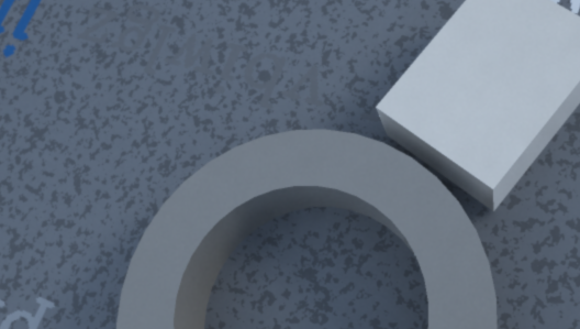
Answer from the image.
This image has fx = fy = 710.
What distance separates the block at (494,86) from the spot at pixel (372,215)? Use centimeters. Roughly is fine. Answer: About 6 cm, straight-line.
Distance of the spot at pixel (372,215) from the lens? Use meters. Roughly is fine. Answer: Close to 0.23 m.
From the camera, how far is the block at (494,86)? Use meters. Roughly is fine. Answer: 0.21 m.
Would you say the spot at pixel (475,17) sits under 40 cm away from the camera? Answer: yes
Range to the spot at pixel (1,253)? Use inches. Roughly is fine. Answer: I'd estimate 11 in.
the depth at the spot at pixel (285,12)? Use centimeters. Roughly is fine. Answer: 27 cm.
